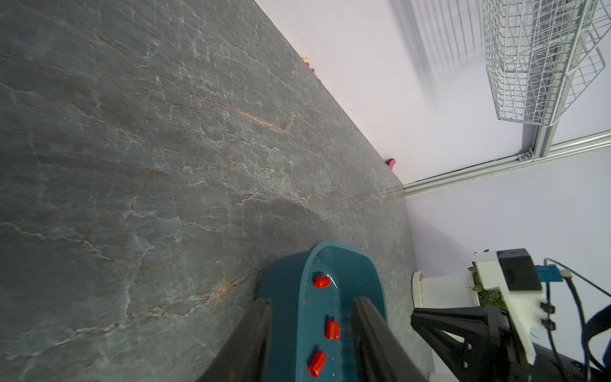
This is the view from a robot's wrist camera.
(1) Depth reading at the surface at x=57, y=324? Tell me briefly.
Solution: Close to 10.9 cm.
(2) Report the depth value at the surface at x=448, y=271. Tell me briefly.
Solution: About 69.6 cm.
(3) Which one is closer to the lens, the surface at x=241, y=309 or the surface at x=349, y=206, in this image? Answer in a sentence.
Solution: That's the surface at x=241, y=309.
(4) The surface at x=308, y=71 vs the surface at x=194, y=277: how much deeper into the scene is the first? Tell me briefly.
Solution: Close to 23.4 cm.
(5) Give me the range from the camera to the surface at x=379, y=198. Answer in a sentence.
Solution: It's about 54.8 cm away.
